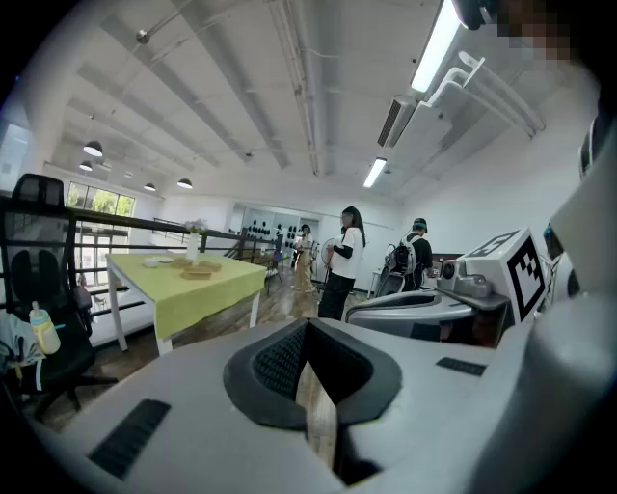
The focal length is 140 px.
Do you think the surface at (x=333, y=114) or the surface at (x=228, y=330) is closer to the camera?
surface at (x=228, y=330)
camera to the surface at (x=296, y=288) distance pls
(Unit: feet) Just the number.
11.3
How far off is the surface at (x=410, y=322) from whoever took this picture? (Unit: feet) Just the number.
0.3
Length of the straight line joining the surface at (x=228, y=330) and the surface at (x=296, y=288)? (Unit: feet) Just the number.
7.2
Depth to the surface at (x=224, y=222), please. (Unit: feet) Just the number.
15.7
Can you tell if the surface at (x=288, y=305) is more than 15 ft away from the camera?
no
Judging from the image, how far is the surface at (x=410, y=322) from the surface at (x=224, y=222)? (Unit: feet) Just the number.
18.8
